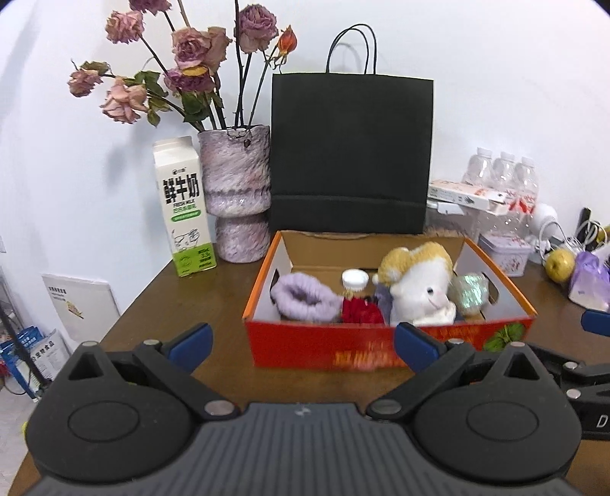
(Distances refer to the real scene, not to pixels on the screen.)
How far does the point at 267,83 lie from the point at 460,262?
47.8 cm

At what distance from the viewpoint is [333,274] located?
0.463 metres

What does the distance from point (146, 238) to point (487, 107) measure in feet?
2.726

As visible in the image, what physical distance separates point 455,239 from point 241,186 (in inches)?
14.29

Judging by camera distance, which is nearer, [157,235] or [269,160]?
[269,160]

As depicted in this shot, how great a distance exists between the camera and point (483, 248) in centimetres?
45.8

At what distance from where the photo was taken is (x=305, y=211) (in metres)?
0.452

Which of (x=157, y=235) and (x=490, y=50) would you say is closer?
(x=490, y=50)

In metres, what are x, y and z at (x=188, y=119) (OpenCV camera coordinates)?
(-0.181, -0.212, 0.386)

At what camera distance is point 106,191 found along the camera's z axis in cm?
58.6

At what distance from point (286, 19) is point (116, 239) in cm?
66.6

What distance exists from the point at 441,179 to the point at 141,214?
0.681m

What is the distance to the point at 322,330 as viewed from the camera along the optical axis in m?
0.251

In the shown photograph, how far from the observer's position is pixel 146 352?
0.083 meters

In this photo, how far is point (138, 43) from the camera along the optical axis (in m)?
0.419

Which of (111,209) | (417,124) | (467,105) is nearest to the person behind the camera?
(417,124)

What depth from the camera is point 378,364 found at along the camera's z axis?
0.889ft

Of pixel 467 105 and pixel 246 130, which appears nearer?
pixel 246 130

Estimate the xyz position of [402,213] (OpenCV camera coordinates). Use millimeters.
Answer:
(157, -66, 432)

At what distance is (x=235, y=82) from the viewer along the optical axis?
1.519ft

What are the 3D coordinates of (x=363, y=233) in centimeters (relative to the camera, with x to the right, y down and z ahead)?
(9.7, -3.4, 45.2)

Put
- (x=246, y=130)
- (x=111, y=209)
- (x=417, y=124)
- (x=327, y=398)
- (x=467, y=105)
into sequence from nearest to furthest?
1. (x=327, y=398)
2. (x=417, y=124)
3. (x=246, y=130)
4. (x=467, y=105)
5. (x=111, y=209)

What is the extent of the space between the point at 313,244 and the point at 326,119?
199 millimetres
